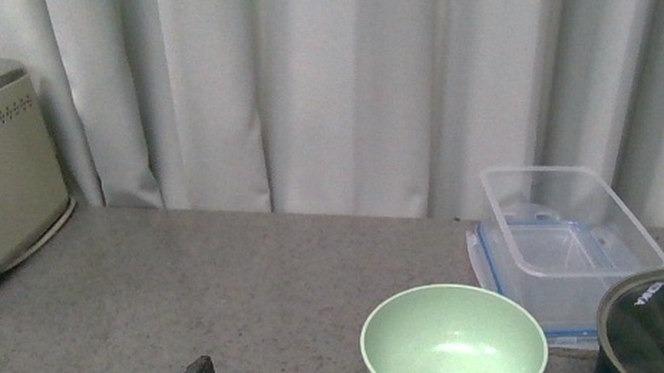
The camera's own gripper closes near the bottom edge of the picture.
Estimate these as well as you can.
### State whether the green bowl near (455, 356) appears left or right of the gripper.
right

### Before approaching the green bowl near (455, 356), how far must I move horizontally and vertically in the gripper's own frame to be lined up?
0.042 m right and 0.250 m down

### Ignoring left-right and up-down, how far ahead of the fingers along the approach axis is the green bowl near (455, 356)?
0.287 m

